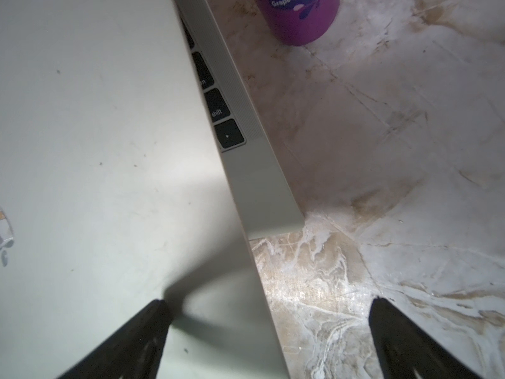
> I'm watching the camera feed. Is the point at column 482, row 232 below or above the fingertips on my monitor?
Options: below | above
above
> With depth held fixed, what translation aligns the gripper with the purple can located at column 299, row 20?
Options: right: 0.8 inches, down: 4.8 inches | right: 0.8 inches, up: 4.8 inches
right: 0.8 inches, up: 4.8 inches
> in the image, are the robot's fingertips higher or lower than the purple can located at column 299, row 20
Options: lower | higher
lower
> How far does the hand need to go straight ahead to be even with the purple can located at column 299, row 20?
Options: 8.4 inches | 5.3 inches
5.3 inches
